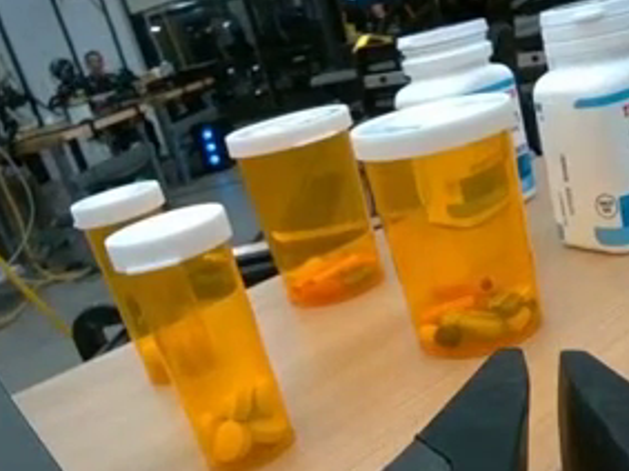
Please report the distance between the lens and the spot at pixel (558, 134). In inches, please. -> Looks like 9.3 in.
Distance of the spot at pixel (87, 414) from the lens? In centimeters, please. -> It's roughly 25.4 cm from the lens.
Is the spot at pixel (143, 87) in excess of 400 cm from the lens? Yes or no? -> Yes.
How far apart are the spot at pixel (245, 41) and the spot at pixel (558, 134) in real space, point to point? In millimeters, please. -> Best guess: 5573 mm.
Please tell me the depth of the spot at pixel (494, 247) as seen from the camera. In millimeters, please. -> Maybe 197 mm.
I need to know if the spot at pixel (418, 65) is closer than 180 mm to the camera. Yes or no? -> No.
